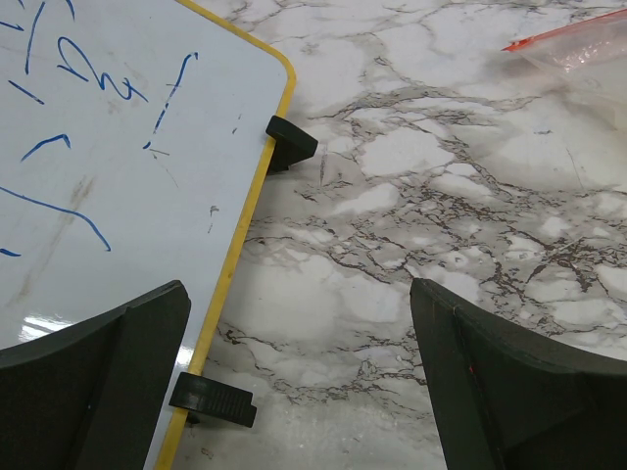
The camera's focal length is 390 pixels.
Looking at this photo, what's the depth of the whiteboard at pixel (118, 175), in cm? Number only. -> 18.0
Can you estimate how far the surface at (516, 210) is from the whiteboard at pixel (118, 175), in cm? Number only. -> 21.2
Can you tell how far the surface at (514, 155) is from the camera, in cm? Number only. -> 23.8
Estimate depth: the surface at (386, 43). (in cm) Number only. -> 30.7
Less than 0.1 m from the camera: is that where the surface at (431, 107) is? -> Nope
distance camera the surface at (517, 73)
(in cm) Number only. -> 27.4
